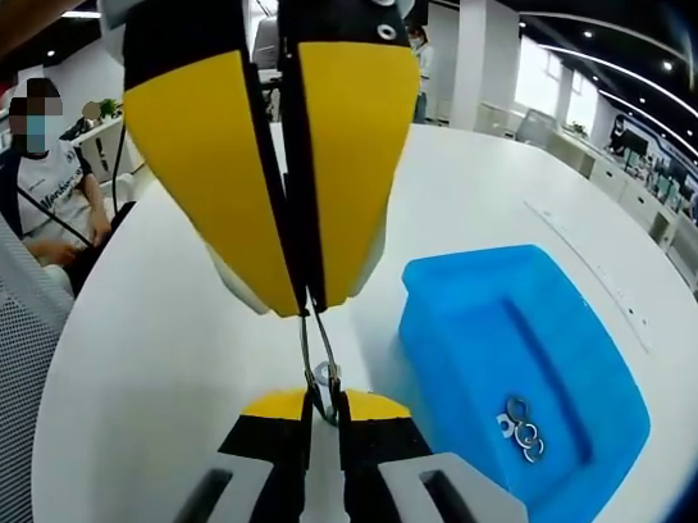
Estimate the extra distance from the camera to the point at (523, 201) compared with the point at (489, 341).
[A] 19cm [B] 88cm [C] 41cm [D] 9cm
A
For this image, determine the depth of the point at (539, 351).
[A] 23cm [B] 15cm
B
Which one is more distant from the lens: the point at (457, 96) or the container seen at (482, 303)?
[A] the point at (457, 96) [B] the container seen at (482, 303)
A
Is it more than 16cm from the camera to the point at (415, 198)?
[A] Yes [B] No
A
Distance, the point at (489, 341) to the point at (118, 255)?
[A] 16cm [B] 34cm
B
